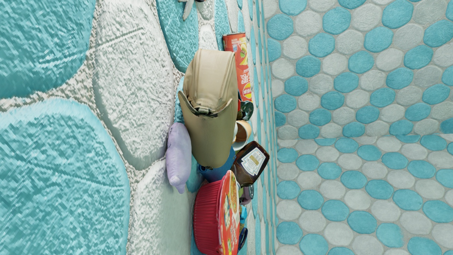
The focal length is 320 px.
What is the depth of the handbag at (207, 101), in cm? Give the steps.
Opposite edges: (211, 50), (203, 166)
True size parallel to the image plane ≈ 20.2 cm
Size in pixels = √((211 − 203)² + (166 − 50)²) = 116 px
Depth = focal length × true size / size in pixels = 320 × 20.2 / 116 = 55.7 cm
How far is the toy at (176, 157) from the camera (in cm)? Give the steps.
Opposite edges: (180, 122), (180, 193)
True size parallel to the image plane ≈ 10.9 cm
Size in pixels = 193 − 122 = 71 px
Depth = focal length × true size / size in pixels = 320 × 10.9 / 71 = 49.1 cm
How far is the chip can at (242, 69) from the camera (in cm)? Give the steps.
Opposite edges: (236, 33), (242, 100)
True size parallel to the image plane ≈ 20.3 cm
Size in pixels = √((242 − 236)² + (100 − 33)²) = 67 px
Depth = focal length × true size / size in pixels = 320 × 20.3 / 67 = 97.0 cm
